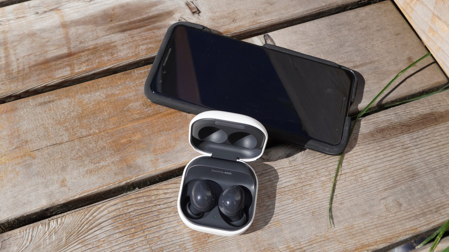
(1) How far is the spot at [291, 80] from me, looking through this camera in inches? No need to be exact.
Solution: 10
(2) Which is closer to where the photo was taken from, the black phone case at pixel [269, 129] or the wireless earbud at pixel [201, 198]?
Solution: wireless earbud
(3) Give me the direct distance from the smartphone at pixel [254, 86] to the wireless earbud at pixel [201, 198]. (Unit: inches) No need to be exact.
Solution: 4
(4) depth of the white earbud charging case at pixel [222, 165]
(Unit: inches) No need to be exact.
Solution: 9
(5) What's the distance between the spot at [291, 80] and the white earbud charging case at pixel [222, 165] in inches? No need to be exact.
Solution: 3
